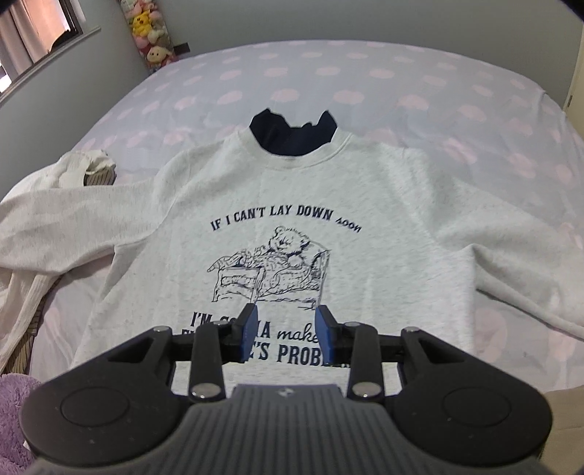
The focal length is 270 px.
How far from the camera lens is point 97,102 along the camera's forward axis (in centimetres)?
144.5

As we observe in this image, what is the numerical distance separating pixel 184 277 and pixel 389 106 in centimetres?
53.7

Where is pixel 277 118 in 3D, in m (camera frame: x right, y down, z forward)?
(-0.024, -0.228, 0.478)

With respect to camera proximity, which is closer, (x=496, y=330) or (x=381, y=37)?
(x=496, y=330)

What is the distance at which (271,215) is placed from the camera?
1.249ft

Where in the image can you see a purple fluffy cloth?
[15, 409]

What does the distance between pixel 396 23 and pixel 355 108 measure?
48.59 inches

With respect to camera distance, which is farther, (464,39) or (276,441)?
(464,39)

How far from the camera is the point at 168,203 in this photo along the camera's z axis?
1.376 ft

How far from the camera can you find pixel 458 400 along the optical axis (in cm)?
4.5

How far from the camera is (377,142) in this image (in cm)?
42.6

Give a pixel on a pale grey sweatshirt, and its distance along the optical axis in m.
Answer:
(383, 205), 0.363 m

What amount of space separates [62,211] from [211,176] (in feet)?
1.090

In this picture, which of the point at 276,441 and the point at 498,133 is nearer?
the point at 276,441

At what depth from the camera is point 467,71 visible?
24.80 inches

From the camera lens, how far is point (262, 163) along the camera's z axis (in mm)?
433

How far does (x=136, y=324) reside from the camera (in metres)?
0.318

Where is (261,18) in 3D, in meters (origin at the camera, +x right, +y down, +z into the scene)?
(-0.190, -1.483, 1.376)

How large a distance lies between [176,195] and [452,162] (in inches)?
18.99

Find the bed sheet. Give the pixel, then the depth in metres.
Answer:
(365, 73), 0.640 metres
